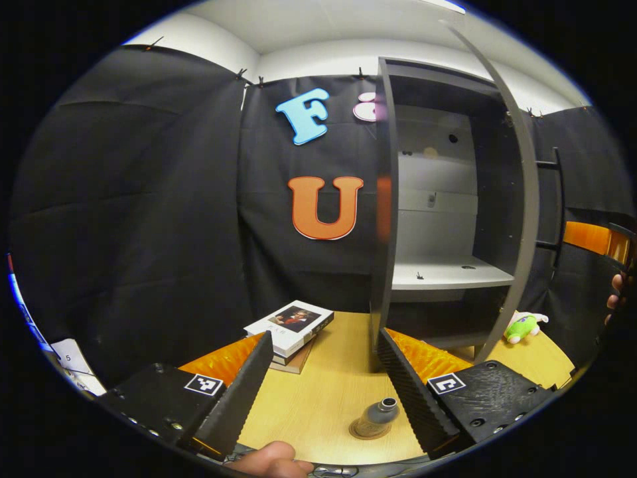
Out of the table at <318, 398> and the dark cabinet at <438, 199>, which one is the farther away?

dark cabinet

Check whether the distance from the camera to the spot at <421, 307> exceeds 28cm.

Yes.

Give the range difference of the spot at <456, 225> relative to the spot at <498, 280>. Use centimeters.

23.6

Depth estimate for the spot at <356, 178>, please. Use centimeters.

80.2

Kindly provide the distance between the dark cabinet at <438, 199> and the table at <318, 398>. Use centimeters.

71.8

is the camera less than 200cm away from the spot at <191, 215>

Yes.

How far from the camera would you say the spot at <300, 208> is? Use centimeters.

85.2

distance from the spot at <356, 178> to the spot at <409, 95>? Use centimeters.

42.6

